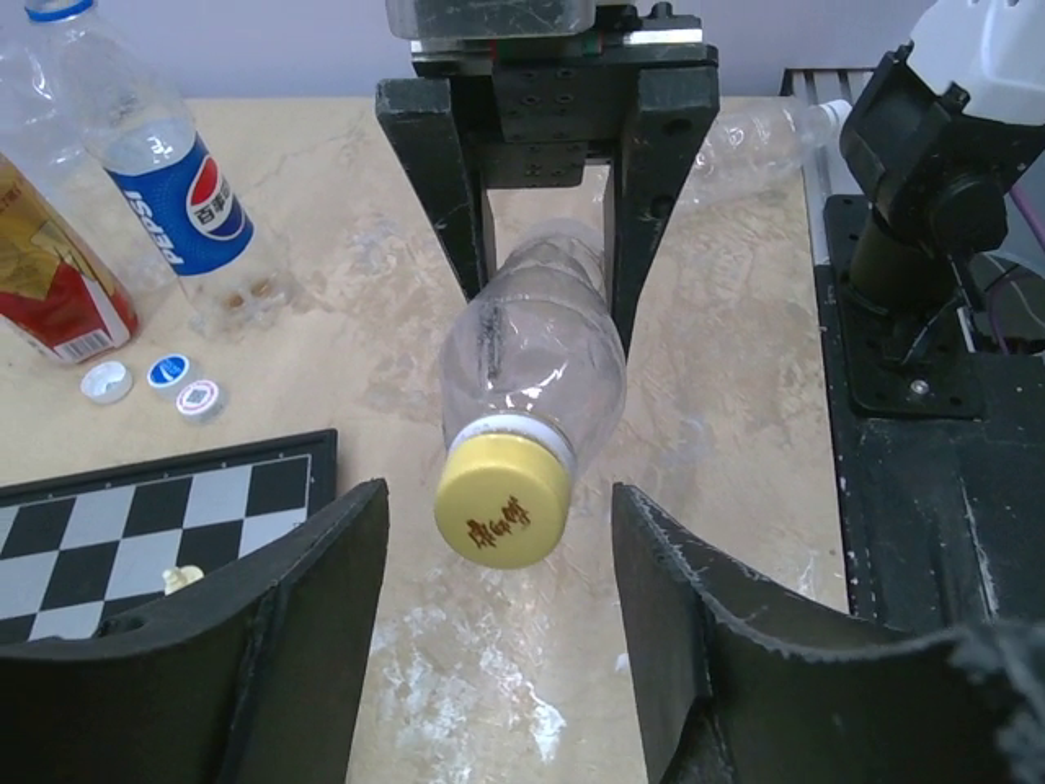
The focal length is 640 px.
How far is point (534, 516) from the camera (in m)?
0.136
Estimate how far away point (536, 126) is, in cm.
20.1
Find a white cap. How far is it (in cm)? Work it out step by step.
Position in the image: (106, 383)
Endpoints: (91, 399), (124, 365)
Size in pixels = √((124 - 91)² + (399 - 365)²) = 47 px
Physical size ≈ 3.1 cm
Distance = focal length · physical size / size in pixels = 640 · 3.1 / 47 = 42.2 cm
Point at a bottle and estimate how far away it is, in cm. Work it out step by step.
Position in the image: (531, 360)
Endpoints: (443, 390), (624, 398)
Size in pixels = √((624 - 443)² + (398 - 390)²) = 181 px
Physical size ≈ 5.0 cm
Distance = focal length · physical size / size in pixels = 640 · 5.0 / 181 = 17.7 cm
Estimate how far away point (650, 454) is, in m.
0.377
